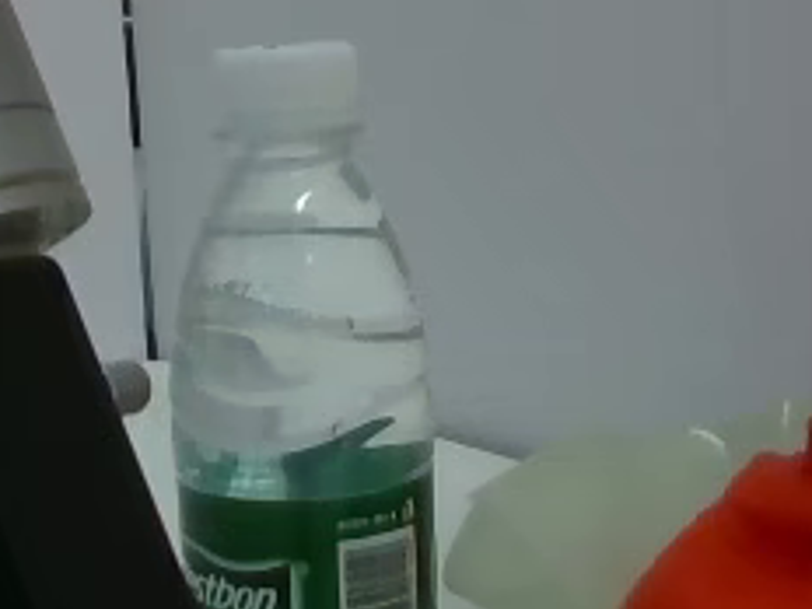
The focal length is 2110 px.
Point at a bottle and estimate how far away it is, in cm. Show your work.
Pixel: (292, 460)
Endpoints: (171, 448), (433, 430)
Apparent size = √((433 - 171)² + (448 - 430)²) = 263 px
True size ≈ 5.9 cm
Depth = focal length × true size / apparent size = 2110 × 5.9 / 263 = 47.3 cm
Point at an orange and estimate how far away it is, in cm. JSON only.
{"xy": [764, 575], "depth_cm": 48.9}
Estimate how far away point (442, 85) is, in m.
0.80
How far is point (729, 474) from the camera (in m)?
0.59
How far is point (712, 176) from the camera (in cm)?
69.2
